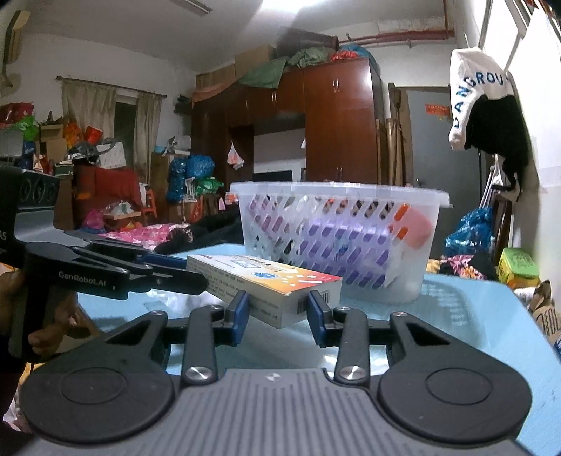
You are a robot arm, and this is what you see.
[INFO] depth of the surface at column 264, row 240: 0.3 metres
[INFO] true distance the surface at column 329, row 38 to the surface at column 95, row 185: 3.3 metres
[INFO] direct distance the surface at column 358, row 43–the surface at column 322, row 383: 3.6 metres
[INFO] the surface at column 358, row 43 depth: 2.5 metres
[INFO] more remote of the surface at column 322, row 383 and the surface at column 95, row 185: the surface at column 95, row 185
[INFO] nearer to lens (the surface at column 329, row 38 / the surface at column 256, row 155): the surface at column 329, row 38
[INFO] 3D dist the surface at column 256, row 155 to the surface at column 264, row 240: 3.5 metres
